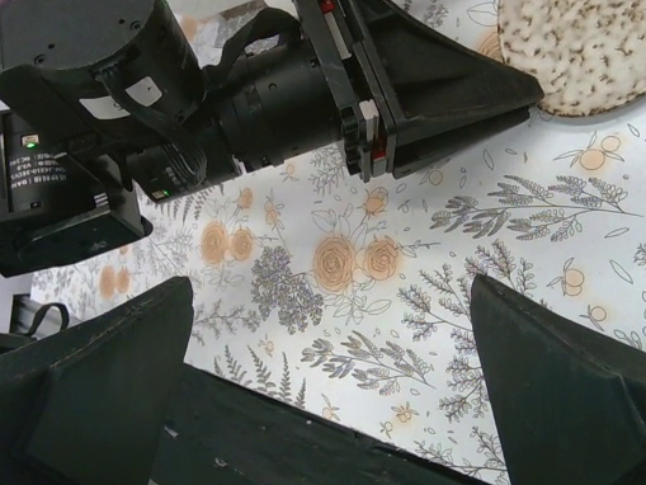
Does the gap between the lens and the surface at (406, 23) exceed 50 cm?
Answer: No
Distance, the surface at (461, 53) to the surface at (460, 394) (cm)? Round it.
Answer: 19 cm
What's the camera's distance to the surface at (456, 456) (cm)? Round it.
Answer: 28 cm
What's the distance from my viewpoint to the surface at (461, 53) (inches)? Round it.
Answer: 10 in
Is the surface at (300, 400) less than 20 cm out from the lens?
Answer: No
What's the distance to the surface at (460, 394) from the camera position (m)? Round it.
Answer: 0.28 m
